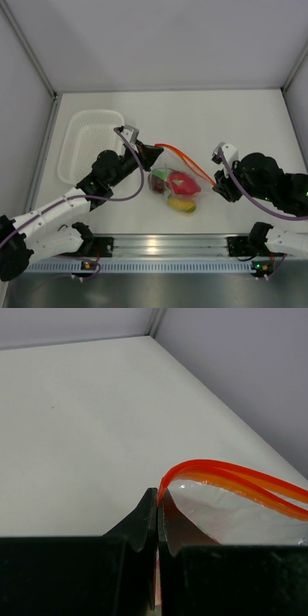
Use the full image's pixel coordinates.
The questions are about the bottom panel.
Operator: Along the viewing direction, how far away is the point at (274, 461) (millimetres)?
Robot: 652mm.
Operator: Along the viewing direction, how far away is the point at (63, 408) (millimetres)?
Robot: 493mm.
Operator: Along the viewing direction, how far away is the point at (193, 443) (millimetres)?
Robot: 575mm.
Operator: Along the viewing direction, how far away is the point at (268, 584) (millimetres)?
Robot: 30mm.
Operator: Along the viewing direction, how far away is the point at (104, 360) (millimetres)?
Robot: 644mm.
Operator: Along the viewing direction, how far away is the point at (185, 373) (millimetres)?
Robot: 758mm.
